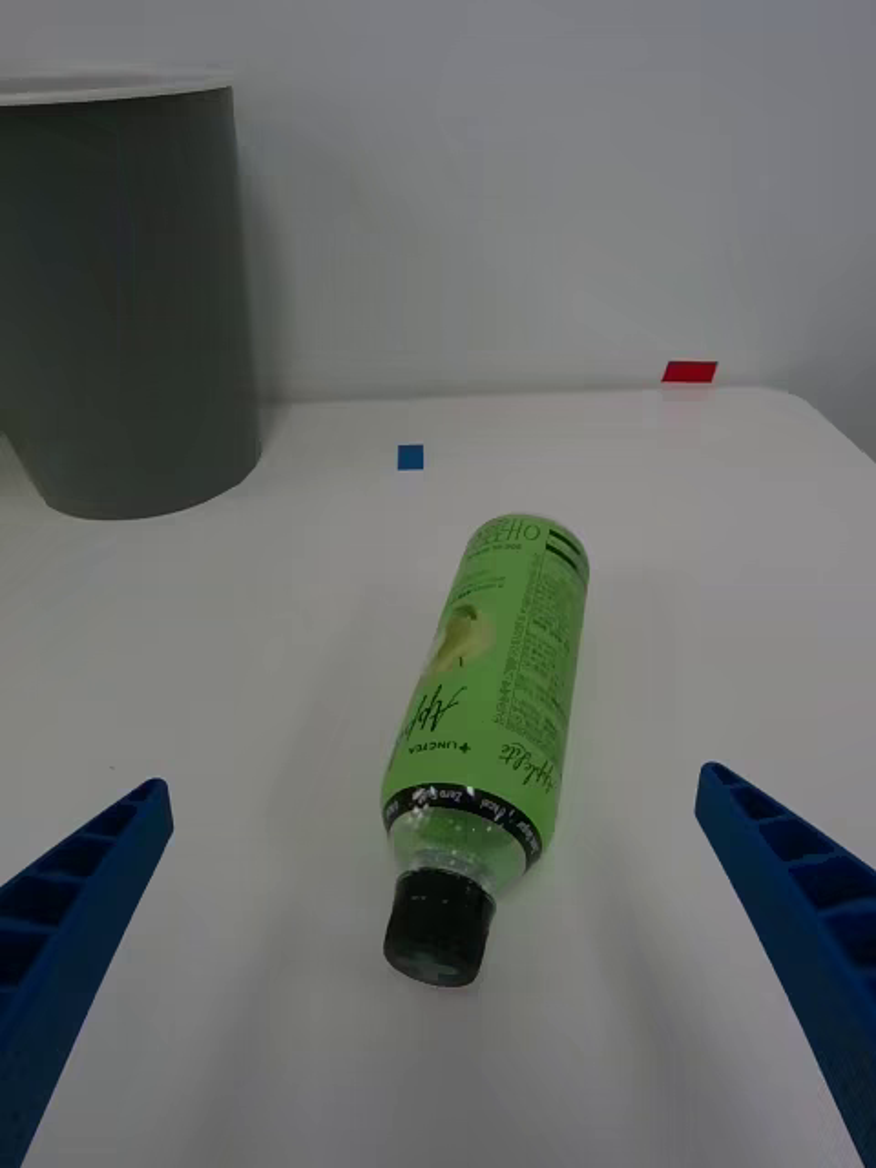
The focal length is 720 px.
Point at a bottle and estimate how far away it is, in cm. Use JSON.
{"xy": [473, 780], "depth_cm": 23.0}
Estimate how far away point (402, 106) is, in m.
0.476
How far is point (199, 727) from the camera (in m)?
0.326
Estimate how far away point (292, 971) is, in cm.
24.1
